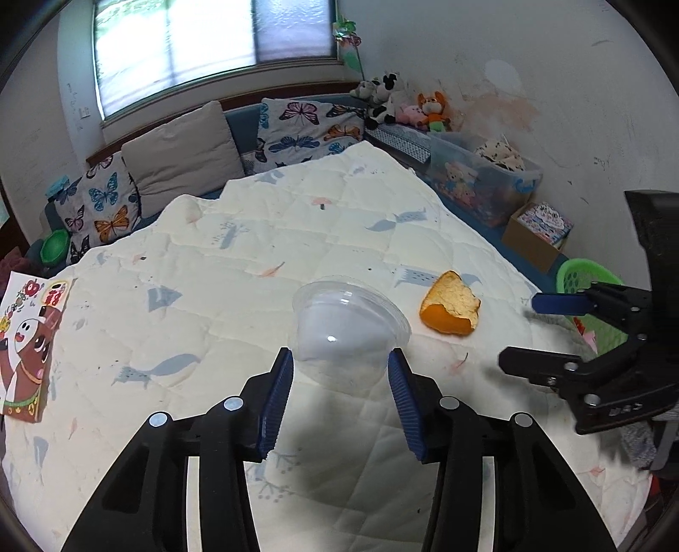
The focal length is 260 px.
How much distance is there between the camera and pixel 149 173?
38.74 inches

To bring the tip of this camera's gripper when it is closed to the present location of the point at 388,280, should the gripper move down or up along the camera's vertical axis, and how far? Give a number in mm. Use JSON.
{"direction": "up", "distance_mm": 43}

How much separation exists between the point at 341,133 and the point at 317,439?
4.703 feet

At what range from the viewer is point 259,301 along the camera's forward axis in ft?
0.763

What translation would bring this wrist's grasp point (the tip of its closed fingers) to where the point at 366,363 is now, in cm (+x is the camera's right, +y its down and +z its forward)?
(1.6, 0.7, 1.4)

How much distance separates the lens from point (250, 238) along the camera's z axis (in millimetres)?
298

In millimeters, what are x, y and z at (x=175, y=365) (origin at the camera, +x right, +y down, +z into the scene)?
(-140, 65, 186)

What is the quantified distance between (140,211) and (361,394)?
146.8 centimetres

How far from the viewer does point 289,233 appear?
302 millimetres

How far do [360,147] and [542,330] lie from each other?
1.423 ft

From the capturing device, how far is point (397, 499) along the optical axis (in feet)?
0.393

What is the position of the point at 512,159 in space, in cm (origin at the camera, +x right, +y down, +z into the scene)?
(63.1, -47.3, 70.7)

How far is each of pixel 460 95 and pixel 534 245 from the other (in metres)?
0.829

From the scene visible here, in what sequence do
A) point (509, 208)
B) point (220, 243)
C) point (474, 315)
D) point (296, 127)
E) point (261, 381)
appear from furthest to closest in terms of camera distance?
point (296, 127) > point (509, 208) > point (220, 243) > point (474, 315) > point (261, 381)

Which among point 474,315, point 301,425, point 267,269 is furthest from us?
point 267,269

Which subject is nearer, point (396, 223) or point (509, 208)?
point (396, 223)

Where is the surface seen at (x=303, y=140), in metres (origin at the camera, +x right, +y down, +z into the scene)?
(-0.180, -0.769, 1.188)

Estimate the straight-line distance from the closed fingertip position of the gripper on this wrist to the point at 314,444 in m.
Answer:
0.070

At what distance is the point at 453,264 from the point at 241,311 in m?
0.219

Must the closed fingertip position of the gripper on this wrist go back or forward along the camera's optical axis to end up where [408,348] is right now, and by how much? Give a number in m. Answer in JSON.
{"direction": "forward", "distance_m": 0.065}

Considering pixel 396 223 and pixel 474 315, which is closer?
pixel 474 315

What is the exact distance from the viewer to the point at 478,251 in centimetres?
27.2

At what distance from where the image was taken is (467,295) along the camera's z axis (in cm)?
21.3

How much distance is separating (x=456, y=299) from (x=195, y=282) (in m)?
0.261

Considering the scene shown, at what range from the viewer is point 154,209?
105.8 centimetres

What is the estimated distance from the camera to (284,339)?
0.671 feet

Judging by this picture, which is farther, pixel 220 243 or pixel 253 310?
pixel 220 243
